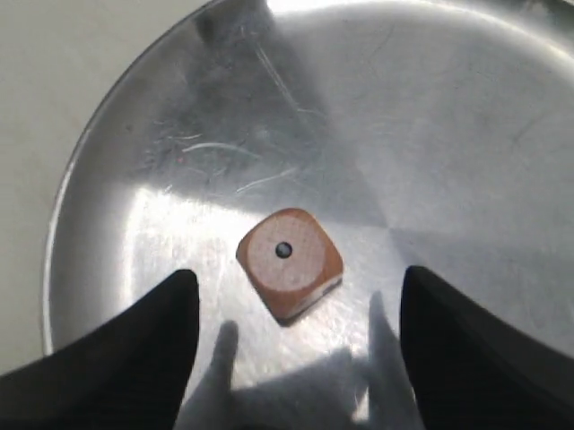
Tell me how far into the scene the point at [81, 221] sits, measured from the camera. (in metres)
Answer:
0.167 m
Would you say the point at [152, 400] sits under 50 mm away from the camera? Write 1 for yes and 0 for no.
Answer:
0
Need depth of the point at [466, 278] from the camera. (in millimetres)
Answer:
161 mm
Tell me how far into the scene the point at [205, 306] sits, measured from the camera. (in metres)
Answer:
0.160 m
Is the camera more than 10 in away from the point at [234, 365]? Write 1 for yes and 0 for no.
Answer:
0
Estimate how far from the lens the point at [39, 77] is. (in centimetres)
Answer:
20.7 cm
